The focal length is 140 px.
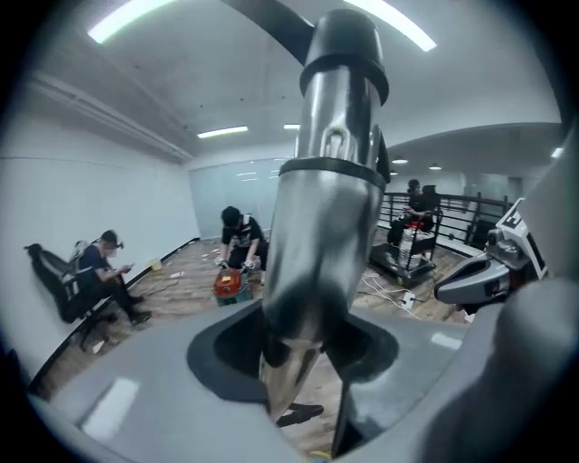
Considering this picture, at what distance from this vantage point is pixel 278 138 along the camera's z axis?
13.136 ft

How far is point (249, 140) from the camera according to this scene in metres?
3.850

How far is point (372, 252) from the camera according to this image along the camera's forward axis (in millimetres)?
1743

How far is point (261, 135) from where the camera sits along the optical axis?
3877mm

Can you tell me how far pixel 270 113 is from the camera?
10.486 ft

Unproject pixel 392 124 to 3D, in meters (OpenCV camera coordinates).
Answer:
(2.363, -2.545, 2.269)

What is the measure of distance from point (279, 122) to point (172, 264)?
194.74 inches

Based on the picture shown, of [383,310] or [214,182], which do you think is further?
[214,182]

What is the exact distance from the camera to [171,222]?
9.685ft

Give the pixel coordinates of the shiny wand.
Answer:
[325, 209]

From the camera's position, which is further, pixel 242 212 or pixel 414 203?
pixel 242 212

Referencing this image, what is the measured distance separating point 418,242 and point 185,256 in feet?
13.365

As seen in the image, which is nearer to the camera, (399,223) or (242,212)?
(399,223)

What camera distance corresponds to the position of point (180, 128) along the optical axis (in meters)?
2.571

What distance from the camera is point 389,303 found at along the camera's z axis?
1.052 meters

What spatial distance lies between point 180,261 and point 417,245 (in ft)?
12.757

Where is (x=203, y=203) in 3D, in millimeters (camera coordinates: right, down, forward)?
(-2881, -939, 3983)

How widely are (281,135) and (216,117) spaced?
6.865 feet
